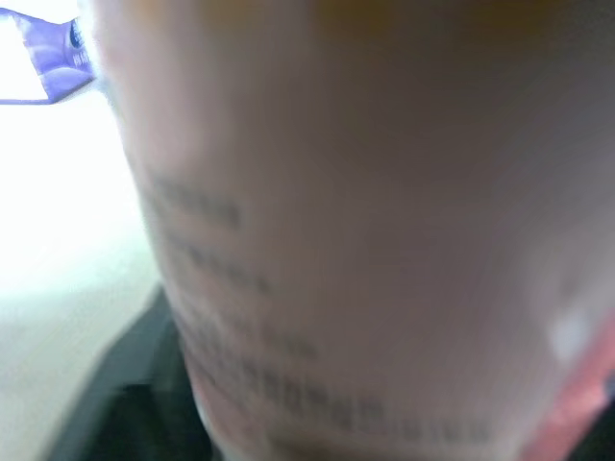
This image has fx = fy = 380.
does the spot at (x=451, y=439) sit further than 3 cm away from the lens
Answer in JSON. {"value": true}
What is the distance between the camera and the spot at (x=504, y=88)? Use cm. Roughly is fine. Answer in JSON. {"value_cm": 5}
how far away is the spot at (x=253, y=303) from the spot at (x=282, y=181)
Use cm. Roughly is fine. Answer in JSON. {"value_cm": 2}
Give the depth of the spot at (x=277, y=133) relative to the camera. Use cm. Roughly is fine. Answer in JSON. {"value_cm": 6}
